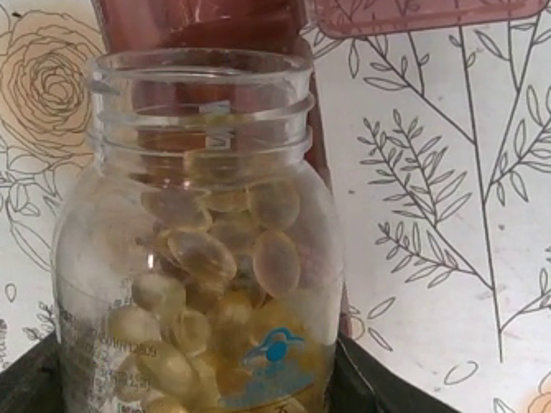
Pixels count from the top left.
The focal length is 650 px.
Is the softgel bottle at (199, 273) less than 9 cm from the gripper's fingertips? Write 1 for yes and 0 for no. 1
